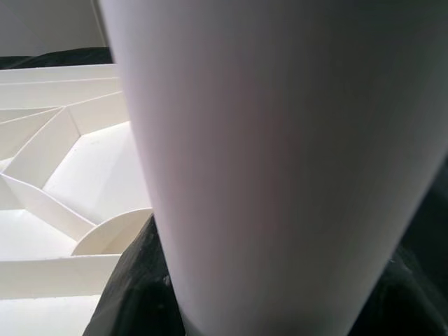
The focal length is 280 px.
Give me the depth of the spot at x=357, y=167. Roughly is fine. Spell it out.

two inches

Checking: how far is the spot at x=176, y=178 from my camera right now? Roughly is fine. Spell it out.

two inches

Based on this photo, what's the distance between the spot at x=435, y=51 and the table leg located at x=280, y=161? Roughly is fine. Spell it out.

one inch

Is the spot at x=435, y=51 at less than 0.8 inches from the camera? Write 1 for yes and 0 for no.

0

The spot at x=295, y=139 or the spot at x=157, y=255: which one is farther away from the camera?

the spot at x=157, y=255

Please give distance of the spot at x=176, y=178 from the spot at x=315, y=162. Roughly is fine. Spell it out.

one inch

